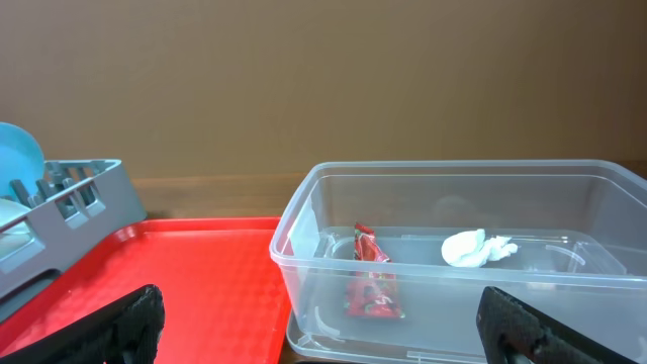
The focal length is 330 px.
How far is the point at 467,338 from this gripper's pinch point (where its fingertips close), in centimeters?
21.3

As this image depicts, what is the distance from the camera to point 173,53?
0.577 metres

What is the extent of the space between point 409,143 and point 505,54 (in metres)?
0.197

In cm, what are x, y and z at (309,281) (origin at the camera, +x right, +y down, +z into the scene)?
(-0.8, 7.8, 25.4)

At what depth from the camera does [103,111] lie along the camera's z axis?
653mm

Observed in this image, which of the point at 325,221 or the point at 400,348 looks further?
the point at 325,221

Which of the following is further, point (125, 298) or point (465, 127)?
point (465, 127)

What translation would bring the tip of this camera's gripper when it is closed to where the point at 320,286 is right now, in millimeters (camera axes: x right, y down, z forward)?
(1, 47, 160)

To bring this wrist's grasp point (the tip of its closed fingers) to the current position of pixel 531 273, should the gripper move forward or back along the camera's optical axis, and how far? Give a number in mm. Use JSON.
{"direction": "forward", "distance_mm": 118}

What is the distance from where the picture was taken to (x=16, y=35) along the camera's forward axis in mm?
606

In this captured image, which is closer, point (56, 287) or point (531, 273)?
point (531, 273)

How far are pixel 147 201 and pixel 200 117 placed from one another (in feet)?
0.606

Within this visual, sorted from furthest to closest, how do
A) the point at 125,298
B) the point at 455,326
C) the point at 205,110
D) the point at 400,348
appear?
1. the point at 205,110
2. the point at 400,348
3. the point at 455,326
4. the point at 125,298

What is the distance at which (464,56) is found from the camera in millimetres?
508

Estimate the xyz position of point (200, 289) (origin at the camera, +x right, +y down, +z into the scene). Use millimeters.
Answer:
(-137, 125, 374)

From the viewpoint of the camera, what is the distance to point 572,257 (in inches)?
14.03

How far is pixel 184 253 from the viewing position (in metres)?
0.441

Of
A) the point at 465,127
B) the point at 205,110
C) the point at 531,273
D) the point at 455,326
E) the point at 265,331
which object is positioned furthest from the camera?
the point at 205,110

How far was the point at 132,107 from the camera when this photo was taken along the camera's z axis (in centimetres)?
63.8

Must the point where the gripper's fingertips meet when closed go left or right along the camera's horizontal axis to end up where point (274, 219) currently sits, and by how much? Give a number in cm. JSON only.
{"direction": "left", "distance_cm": 6.4}

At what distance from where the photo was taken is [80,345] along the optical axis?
0.063m

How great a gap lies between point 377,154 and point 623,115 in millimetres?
386

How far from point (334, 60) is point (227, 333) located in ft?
1.402

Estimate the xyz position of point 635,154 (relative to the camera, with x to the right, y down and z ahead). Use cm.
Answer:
(51.5, -4.4, 53.2)

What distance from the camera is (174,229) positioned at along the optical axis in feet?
1.617

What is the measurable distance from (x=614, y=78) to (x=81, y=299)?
78.7 centimetres

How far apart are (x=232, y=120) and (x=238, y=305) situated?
37.4 centimetres
